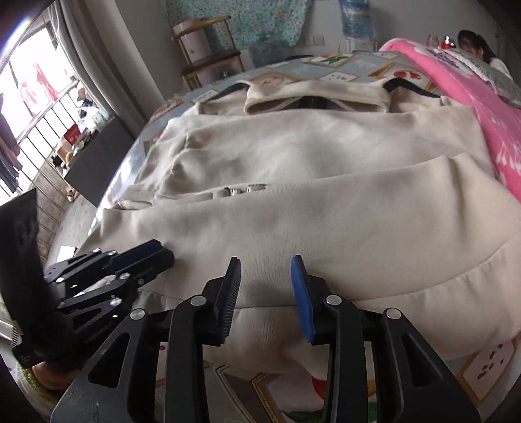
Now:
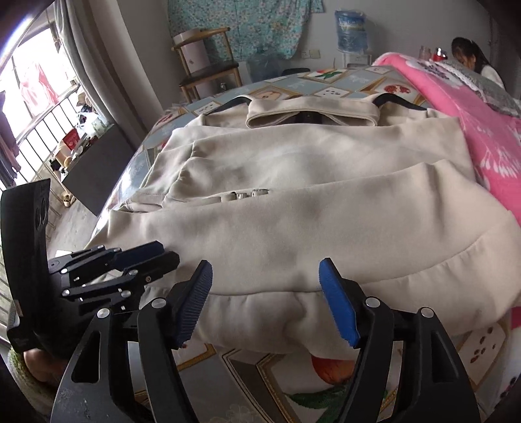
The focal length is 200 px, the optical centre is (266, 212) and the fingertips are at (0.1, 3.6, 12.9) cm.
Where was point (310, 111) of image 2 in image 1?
[314, 96]
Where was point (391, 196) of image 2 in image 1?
[407, 193]
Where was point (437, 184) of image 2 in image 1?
[458, 180]
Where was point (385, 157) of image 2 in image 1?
[398, 147]
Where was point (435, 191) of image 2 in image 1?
[457, 188]
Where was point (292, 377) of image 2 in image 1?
[289, 395]
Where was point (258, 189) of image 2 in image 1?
[254, 184]
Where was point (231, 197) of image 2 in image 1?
[223, 193]
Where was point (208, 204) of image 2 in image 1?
[199, 202]
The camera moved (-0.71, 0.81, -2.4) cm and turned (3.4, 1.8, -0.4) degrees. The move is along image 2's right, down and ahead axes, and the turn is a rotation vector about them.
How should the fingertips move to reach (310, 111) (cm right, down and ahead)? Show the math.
Same point in image 1: (314, 96)
Lens distortion: too large to triangulate
Depth by eye ≈ 25.3 cm
Right of the camera ≈ 6.3 cm
Down from the camera ≈ -14.5 cm
Offset = (right, down, depth) − fingertips = (6.3, -14.5, 25.3) − (0.1, 3.6, 12.9) = (6.2, -18.1, 12.4) cm
Between the fingers? no
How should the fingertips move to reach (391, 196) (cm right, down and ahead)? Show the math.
Same point in image 1: (407, 193)
Lens distortion: noticeable, but triangulation still works here
Without the rotation = (407, 193) rotated by (-3.4, -1.8, 0.4) degrees = (397, 206)
Shift in y = 206 − 196 = 10 px
Pixels from centre = 206 − 212 = -6 px
Depth = (focal length × move down − pixels from centre × move ahead) / shift = (200 × 0.81 − (-6) × (-2.4)) / 10 = (162 − 14.4) / 10 = 147.6 / 10 = 14.8 cm
Right of the camera ≈ 10.9 cm
Down from the camera ≈ -1.4 cm
Offset = (right, down, depth) − fingertips = (10.9, -1.4, 14.8) − (0.1, 3.6, 12.9) = (10.8, -5.0, 1.9) cm
Between the fingers? no
